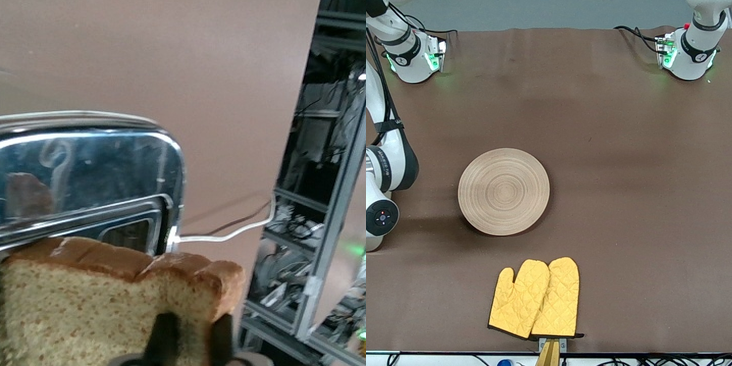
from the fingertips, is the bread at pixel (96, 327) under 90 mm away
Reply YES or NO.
YES.
